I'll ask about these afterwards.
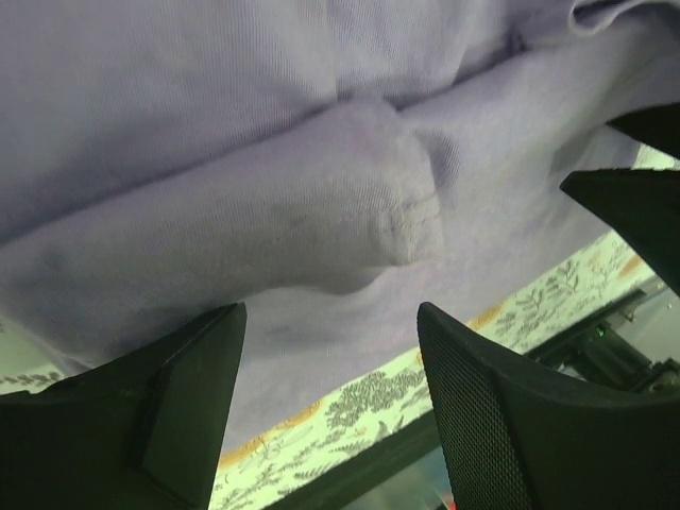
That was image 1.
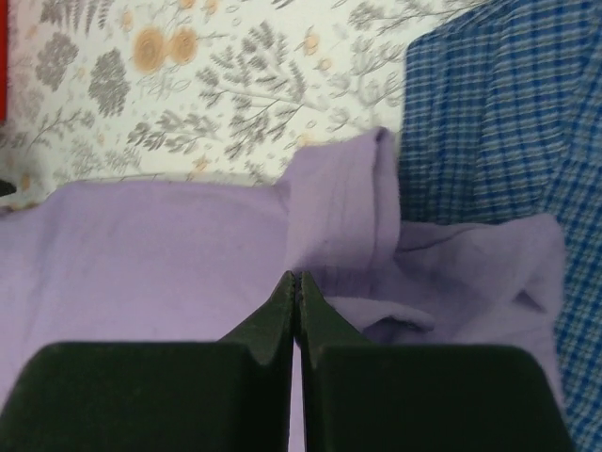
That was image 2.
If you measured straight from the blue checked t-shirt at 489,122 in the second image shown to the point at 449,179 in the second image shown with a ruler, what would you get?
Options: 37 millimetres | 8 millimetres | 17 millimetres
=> 37 millimetres
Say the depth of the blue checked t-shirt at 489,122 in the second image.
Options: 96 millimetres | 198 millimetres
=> 198 millimetres
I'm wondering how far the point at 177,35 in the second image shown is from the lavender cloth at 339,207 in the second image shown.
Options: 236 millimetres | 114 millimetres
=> 236 millimetres
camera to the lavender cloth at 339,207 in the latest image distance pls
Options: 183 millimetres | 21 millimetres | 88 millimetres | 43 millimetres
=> 183 millimetres
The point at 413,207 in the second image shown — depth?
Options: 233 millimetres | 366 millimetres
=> 233 millimetres
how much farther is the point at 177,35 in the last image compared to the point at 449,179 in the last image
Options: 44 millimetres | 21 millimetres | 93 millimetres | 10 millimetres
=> 93 millimetres
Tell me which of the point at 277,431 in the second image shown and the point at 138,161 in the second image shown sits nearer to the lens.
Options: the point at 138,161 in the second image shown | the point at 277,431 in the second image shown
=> the point at 277,431 in the second image shown
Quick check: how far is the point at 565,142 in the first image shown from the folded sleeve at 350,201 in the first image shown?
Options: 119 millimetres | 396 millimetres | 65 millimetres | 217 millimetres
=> 119 millimetres
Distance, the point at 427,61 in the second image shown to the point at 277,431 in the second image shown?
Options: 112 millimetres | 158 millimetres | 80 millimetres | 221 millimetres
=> 221 millimetres
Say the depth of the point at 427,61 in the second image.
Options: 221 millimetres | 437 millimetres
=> 221 millimetres
